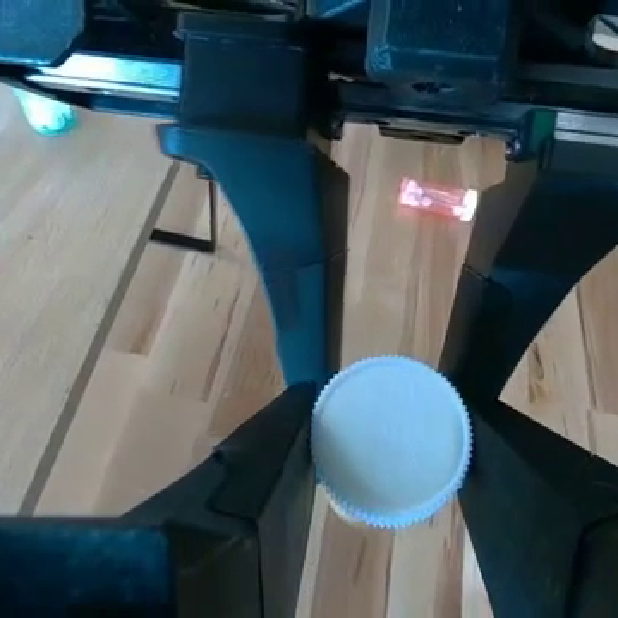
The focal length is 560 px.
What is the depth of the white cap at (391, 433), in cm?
8.8
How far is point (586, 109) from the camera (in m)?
0.108
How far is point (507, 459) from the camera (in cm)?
7.8
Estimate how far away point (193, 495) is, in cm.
6.2
